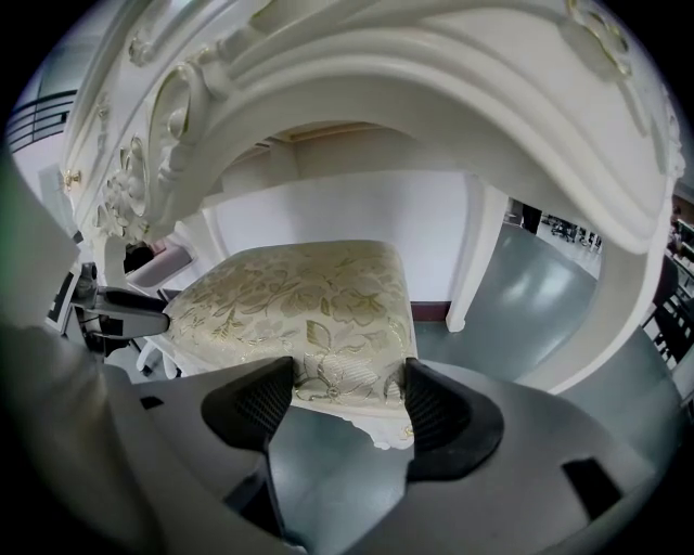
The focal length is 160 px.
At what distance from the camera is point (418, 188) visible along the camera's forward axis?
0.38 meters

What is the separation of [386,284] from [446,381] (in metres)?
0.08

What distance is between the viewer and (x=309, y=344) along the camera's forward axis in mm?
95

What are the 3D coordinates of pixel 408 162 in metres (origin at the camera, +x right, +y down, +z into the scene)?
(0.144, -0.288, 0.338)

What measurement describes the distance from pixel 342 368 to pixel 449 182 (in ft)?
1.57

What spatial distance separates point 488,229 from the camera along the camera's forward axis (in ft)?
1.04

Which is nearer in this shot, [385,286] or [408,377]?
[408,377]

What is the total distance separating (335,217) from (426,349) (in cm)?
53.2

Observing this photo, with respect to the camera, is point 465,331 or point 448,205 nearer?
point 448,205

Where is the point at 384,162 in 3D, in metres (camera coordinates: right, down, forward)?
(0.086, -0.291, 0.350)

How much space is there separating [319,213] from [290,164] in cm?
15.9

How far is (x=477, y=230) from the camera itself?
1.095ft

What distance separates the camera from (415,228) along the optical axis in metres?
0.44

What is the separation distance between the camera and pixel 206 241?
0.50 meters

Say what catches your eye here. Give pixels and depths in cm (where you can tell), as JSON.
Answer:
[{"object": "white table leg", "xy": [477, 261], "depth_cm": 37.1}, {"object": "arch", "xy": [434, 66]}]

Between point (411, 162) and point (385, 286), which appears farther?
point (411, 162)

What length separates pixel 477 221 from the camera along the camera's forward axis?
1.077 feet

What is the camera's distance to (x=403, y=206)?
412mm
